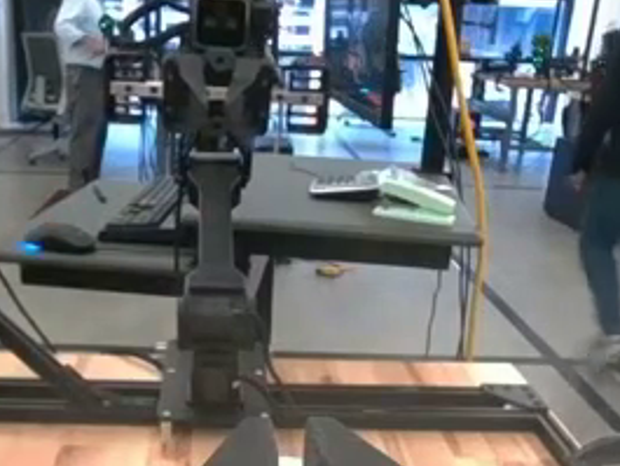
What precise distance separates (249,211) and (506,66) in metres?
4.713

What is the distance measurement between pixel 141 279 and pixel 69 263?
0.390 ft

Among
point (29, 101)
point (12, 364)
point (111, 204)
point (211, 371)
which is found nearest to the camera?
point (211, 371)

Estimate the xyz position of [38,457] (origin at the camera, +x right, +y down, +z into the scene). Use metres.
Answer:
(-0.277, 0.228, 0.731)

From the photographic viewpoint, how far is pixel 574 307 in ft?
12.139

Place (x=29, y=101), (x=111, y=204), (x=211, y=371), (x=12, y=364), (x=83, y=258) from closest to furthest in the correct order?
(x=211, y=371), (x=12, y=364), (x=83, y=258), (x=111, y=204), (x=29, y=101)

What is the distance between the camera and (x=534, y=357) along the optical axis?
314.0 centimetres

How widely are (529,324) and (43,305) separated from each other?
2134 mm

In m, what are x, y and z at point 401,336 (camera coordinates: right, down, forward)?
(0.359, 0.421, 3.100)

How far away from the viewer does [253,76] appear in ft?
1.985

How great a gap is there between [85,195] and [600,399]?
2112 mm

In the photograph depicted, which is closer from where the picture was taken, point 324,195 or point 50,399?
point 50,399

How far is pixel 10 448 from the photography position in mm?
741

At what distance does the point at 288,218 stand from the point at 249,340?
1.161 feet

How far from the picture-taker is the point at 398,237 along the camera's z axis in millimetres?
1111

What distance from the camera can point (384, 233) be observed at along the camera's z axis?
111.4 cm

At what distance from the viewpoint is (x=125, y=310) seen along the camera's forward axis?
10.206 ft

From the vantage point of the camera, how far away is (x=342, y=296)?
3.525 meters

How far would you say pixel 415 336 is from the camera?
3.111 metres

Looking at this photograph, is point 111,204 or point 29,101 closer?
point 111,204

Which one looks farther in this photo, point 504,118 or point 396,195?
point 504,118

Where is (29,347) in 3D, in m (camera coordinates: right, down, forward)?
(-0.304, 0.123, 0.784)

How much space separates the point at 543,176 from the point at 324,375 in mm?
5030
